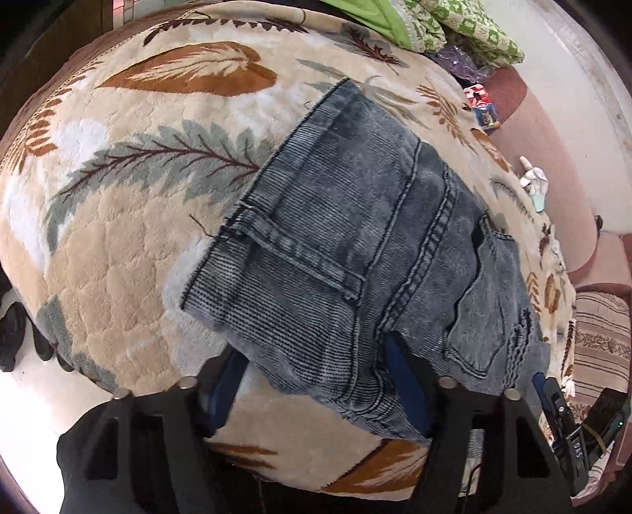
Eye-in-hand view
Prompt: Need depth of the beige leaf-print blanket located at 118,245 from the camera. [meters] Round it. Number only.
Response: 0.10

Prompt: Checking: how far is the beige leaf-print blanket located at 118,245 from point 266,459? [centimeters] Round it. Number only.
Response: 15

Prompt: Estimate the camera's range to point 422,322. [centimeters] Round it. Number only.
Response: 12

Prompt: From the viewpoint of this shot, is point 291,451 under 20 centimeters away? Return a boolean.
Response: True

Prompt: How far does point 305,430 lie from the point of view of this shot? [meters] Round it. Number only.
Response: 0.12

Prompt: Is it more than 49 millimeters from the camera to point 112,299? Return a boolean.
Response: True

